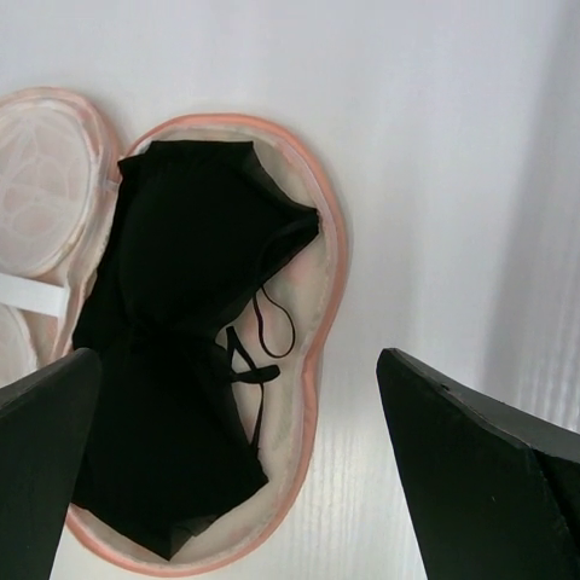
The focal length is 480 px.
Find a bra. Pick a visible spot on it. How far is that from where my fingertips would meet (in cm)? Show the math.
Where the fingertips would meet: at (237, 358), depth ≈ 14.9 cm
Bra: at (204, 228), depth ≈ 31.9 cm
Forward = object depth - fingertip depth = 31.9 - 14.9 = 17.0 cm
Right of the fingertips ≈ -2.6 cm
Down from the fingertips ≈ -6.4 cm
Total distance = √(forward² + right² + down²) = √(17.0² + (-2.6)² + (-6.4)²) = 18.3 cm
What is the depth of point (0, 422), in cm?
8.8
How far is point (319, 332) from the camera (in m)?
0.299
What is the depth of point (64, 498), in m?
0.120
